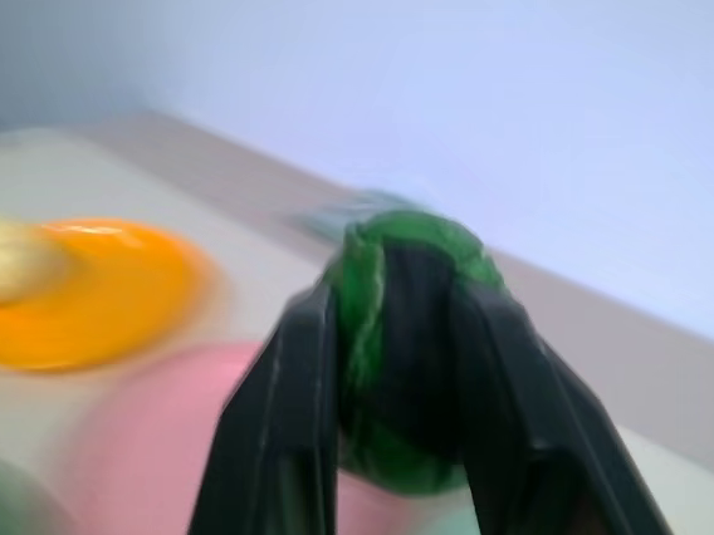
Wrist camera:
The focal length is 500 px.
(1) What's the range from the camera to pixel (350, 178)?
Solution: ~68.7 cm.
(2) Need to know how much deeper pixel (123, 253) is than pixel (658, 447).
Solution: ~10.2 cm.
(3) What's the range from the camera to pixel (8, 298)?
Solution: ~36.6 cm.
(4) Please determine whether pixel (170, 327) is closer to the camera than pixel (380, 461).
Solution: No.
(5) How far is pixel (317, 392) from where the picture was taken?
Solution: ~6.4 cm.
